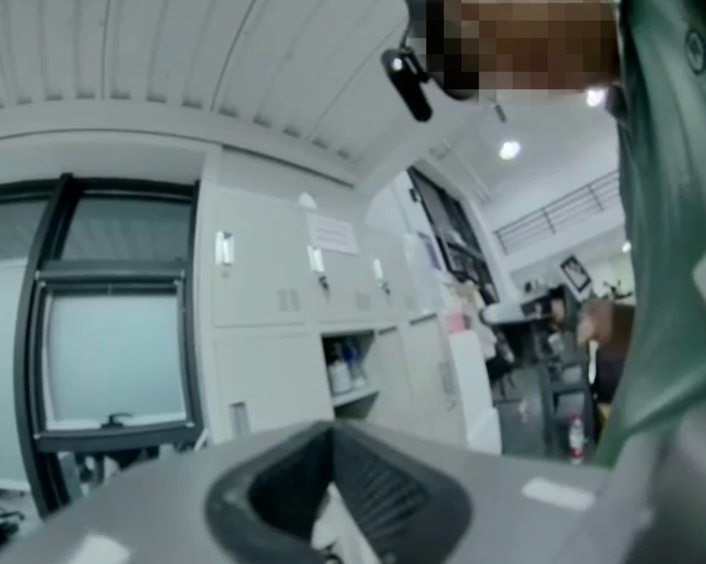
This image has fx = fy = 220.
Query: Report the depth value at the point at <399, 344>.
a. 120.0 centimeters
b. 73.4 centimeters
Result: b.
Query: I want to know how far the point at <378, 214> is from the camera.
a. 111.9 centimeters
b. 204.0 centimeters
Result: b.
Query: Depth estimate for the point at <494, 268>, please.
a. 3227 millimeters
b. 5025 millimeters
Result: b.
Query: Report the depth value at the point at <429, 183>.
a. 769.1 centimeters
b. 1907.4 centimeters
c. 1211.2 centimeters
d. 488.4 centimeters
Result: d.
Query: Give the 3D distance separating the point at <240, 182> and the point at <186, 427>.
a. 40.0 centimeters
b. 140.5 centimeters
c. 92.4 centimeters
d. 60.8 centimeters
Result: b.
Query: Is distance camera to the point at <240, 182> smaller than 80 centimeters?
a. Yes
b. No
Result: b.
